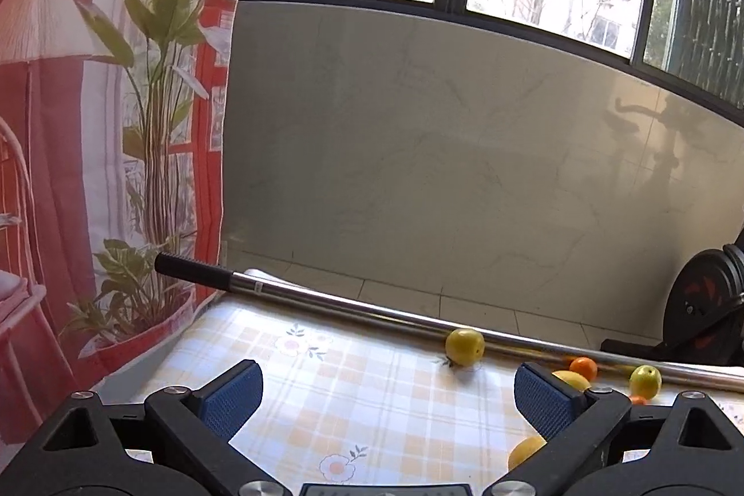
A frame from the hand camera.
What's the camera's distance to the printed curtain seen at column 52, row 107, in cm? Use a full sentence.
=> In this image, the depth of the printed curtain seen at column 52, row 107 is roughly 45.8 centimetres.
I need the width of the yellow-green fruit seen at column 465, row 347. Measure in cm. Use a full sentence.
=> The estimated width of the yellow-green fruit seen at column 465, row 347 is 5.1 centimetres.
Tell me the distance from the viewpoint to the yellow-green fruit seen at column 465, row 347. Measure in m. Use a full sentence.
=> The distance between the lens and the yellow-green fruit seen at column 465, row 347 is 0.510 metres.
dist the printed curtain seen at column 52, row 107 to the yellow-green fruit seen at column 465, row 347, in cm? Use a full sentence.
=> Between the printed curtain seen at column 52, row 107 and the yellow-green fruit seen at column 465, row 347, the distance is 68.1 centimetres.
